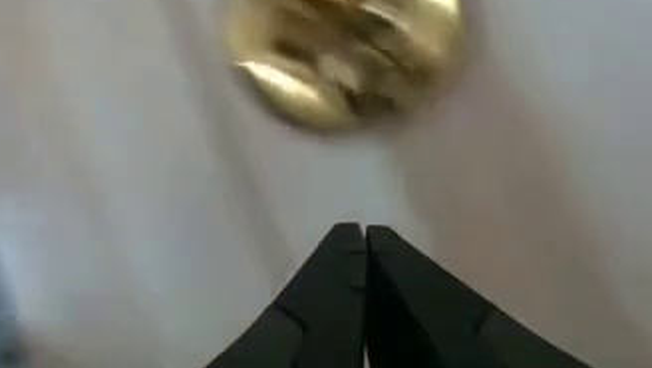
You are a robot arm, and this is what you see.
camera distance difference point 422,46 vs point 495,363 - 11.2 cm.
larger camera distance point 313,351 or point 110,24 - Point 110,24.
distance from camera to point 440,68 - 17.4 cm.
